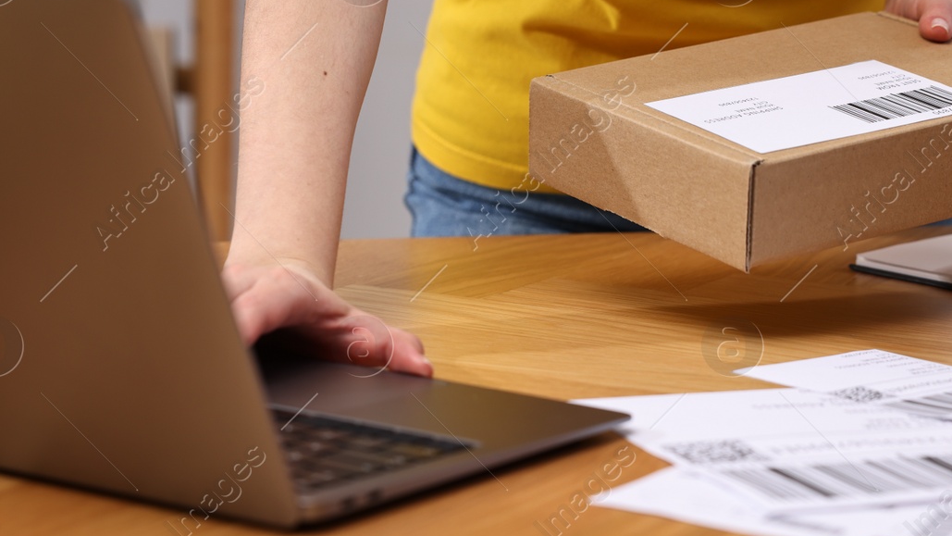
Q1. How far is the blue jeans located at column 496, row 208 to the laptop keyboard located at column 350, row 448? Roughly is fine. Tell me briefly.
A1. 56cm or so.

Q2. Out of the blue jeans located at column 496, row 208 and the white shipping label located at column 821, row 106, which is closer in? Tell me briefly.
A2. It's the white shipping label.

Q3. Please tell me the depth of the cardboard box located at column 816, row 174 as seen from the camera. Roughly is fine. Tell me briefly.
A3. Maybe 107cm.

